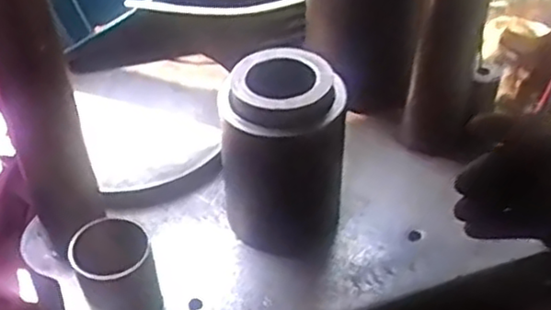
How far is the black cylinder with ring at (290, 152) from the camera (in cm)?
66.8
